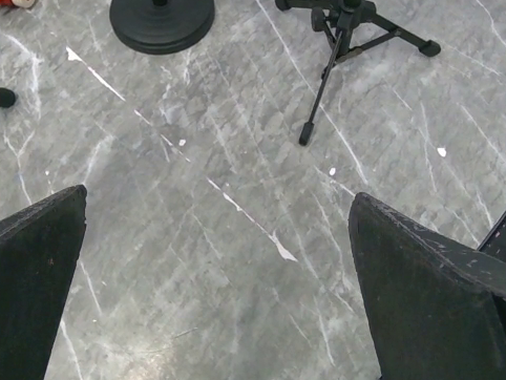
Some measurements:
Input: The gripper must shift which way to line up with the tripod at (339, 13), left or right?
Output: Right.
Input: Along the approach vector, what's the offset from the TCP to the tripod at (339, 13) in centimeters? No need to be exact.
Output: 26cm.
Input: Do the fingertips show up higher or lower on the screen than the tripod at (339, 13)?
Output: Lower.
